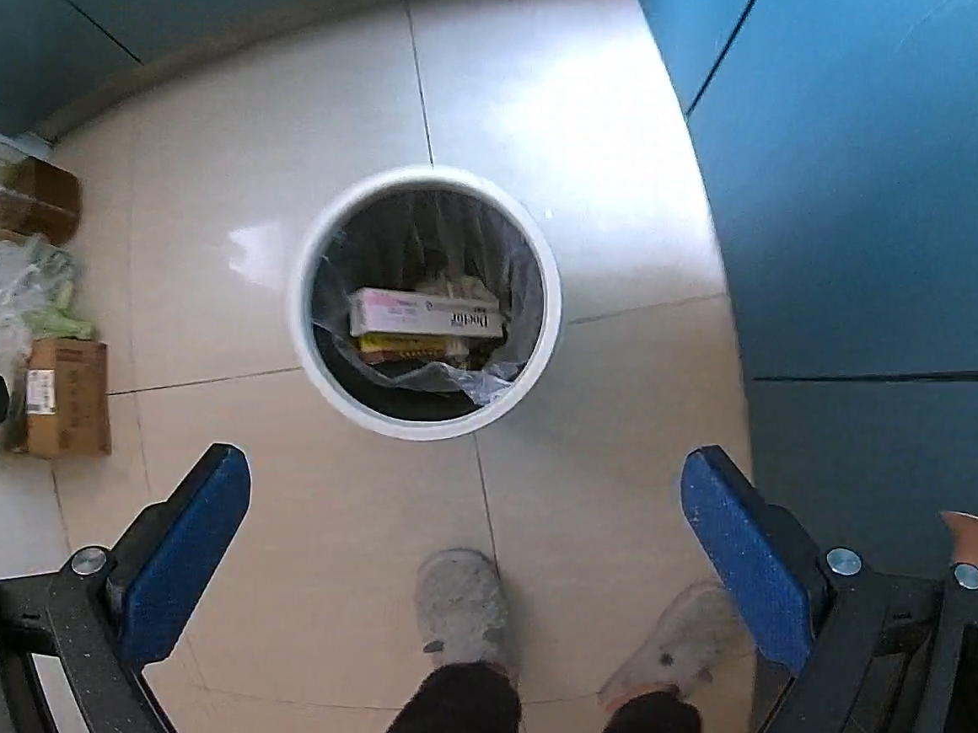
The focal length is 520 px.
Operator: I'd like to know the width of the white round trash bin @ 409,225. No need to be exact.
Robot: 25 cm
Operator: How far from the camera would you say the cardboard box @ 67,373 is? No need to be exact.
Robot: 68 cm
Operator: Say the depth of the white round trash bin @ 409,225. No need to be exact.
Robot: 55 cm
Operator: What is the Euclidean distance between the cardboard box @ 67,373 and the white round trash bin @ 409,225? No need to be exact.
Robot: 65 cm
